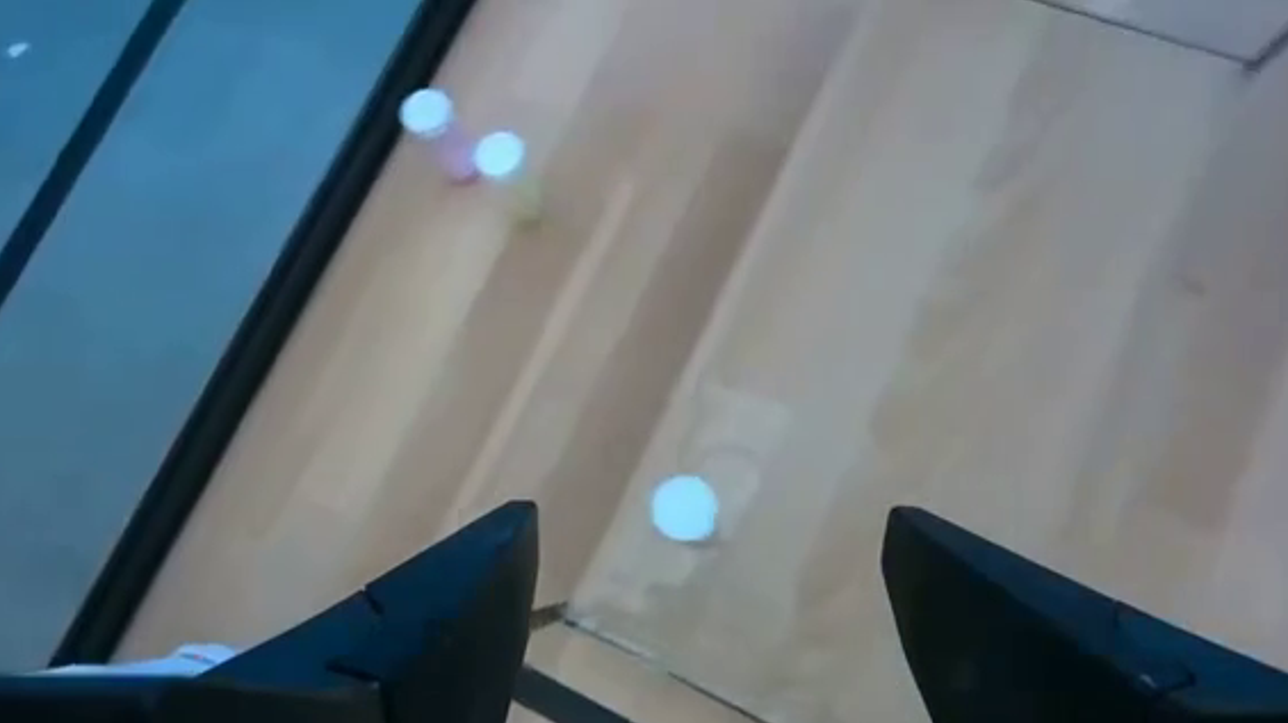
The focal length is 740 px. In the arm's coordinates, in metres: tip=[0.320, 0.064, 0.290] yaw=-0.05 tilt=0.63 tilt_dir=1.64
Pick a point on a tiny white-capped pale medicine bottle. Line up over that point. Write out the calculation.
Tiny white-capped pale medicine bottle: pixel (687, 509)
Going straight down, the gripper lands at: (717, 597)
Offset right in the image ≈ -0.012 m
Offset up in the image ≈ 0.032 m
Image right, in the arm's axes = (cos(yaw), sin(yaw)) = (cos(-0.05), sin(-0.05)) = (0.999, -0.050)
Image up, in the arm's axes = (-sin(yaw), cos(yaw)) = (0.050, 0.999)
Move = offset right × image right + offset up × image up = -0.012 × (0.999, -0.050) + 0.032 × (0.050, 0.999) = (-0.010, 0.033) m
Goal = tip + move = (0.320, 0.064) + (-0.010, 0.033) = (0.310, 0.097) m
Length of the move = √((-0.010)² + 0.033²) = 0.034 m
Lined up already (within 0.02 m)? 0.034 ≥ 0.02, so no
